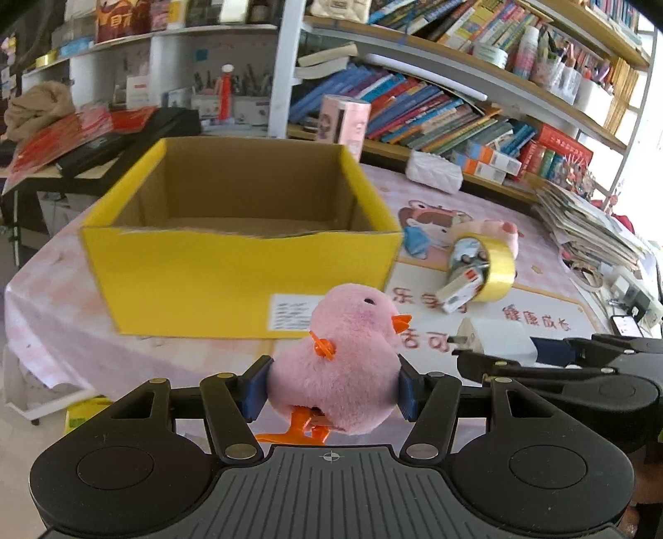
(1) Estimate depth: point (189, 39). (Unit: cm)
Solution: 67 centimeters.
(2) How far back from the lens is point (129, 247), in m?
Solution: I'd estimate 0.18 meters.
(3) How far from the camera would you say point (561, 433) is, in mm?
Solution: Around 55 millimeters.
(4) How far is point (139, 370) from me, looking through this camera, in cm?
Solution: Close to 22 centimeters.
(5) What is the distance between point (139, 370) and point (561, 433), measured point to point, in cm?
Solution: Roughly 28 centimeters in a straight line.
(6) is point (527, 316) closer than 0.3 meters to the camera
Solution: no
